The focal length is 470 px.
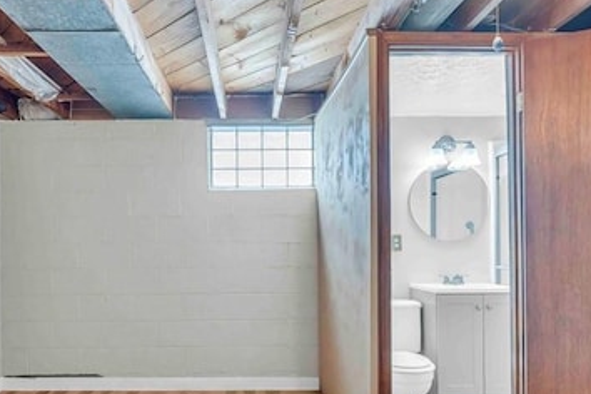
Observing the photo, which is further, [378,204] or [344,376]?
[344,376]

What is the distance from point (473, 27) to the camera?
2.52 meters

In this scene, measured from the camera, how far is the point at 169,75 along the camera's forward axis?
3.48 m

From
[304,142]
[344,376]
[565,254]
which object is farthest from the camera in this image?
[304,142]

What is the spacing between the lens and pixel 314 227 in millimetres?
3745

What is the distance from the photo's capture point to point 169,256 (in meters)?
3.62

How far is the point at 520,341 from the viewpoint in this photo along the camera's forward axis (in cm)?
227

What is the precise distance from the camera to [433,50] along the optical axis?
242cm

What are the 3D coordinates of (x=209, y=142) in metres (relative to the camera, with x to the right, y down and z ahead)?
(-0.71, -0.43, 3.80)

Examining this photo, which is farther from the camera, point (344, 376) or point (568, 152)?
point (344, 376)

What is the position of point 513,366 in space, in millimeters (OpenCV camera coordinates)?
(1051, 833, 2307)

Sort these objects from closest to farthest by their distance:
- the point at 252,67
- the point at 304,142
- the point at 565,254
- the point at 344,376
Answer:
the point at 565,254
the point at 344,376
the point at 252,67
the point at 304,142

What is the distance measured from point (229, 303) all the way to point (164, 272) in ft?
1.86

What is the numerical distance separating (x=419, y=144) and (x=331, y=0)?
1785 millimetres

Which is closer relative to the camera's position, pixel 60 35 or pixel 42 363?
pixel 60 35

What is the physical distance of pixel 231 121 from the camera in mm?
3803

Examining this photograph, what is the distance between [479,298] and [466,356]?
0.41 meters

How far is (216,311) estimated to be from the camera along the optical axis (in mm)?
3607

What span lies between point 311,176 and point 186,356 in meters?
1.77

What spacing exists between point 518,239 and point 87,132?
310 cm

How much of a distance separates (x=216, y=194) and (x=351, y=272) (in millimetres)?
1492

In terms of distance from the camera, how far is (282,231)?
372cm

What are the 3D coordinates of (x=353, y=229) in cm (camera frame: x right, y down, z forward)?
(30, 19, 259)
